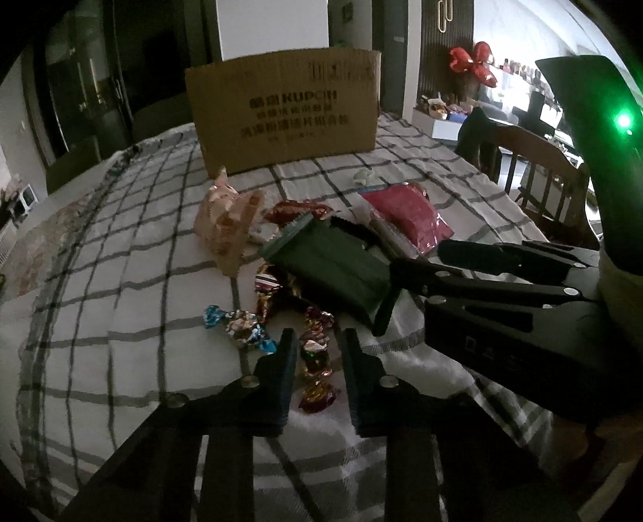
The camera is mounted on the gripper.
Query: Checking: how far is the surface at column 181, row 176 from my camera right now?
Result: 305 millimetres
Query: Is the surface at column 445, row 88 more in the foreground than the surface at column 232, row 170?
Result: no
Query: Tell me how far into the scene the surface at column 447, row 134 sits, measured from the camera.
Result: 1822 millimetres
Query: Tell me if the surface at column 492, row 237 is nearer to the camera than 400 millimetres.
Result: yes
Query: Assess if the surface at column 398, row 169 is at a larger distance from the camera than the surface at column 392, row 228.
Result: yes
